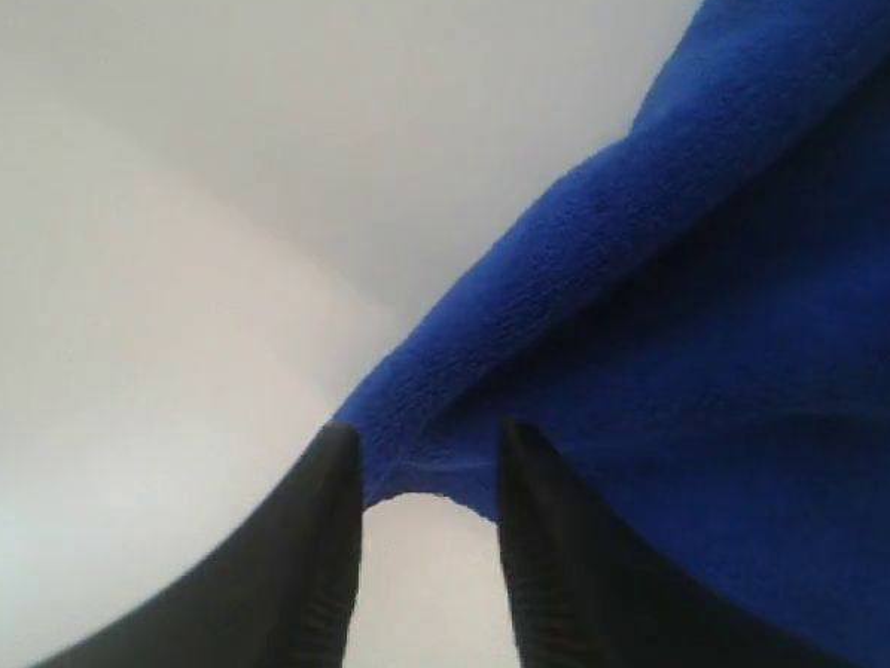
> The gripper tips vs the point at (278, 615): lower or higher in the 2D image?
higher
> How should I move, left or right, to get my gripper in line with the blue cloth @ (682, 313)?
right
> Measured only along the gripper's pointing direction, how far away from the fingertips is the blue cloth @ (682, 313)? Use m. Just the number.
0.025
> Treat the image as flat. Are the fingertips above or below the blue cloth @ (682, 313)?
below
